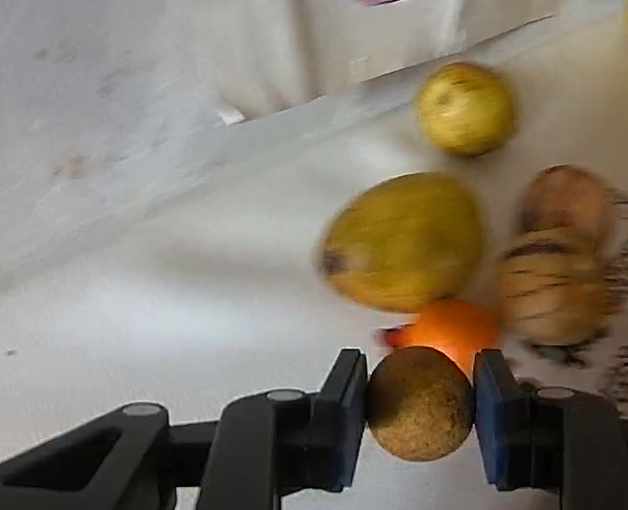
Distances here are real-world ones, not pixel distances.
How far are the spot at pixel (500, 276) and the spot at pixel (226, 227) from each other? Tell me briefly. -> Estimated: 12.0 cm.
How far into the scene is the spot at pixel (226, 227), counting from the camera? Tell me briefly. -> About 28.9 cm from the camera.
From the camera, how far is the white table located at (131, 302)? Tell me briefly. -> 25.0 cm, roughly.
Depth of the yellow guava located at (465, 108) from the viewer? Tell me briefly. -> Roughly 32.8 cm.
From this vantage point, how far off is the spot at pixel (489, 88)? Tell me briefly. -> 32.9 cm, roughly.
